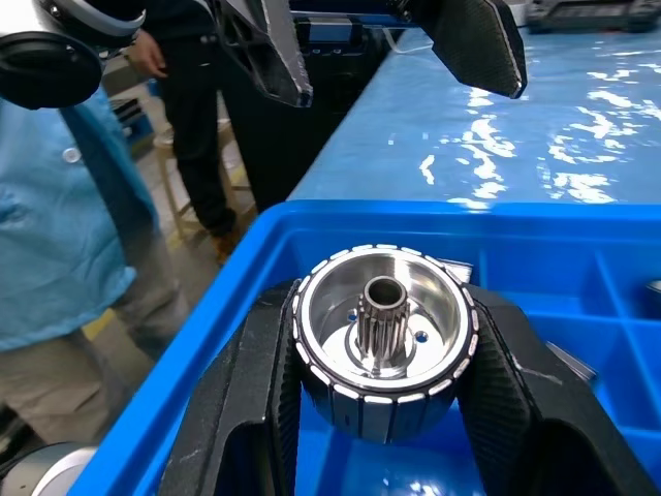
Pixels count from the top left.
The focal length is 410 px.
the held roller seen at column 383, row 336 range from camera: 7.4 centimetres
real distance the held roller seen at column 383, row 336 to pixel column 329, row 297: 1.5 centimetres
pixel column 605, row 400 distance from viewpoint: 16.4 centimetres
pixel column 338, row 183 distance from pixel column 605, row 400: 25.9 centimetres
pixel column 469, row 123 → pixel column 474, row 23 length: 35.0 centimetres
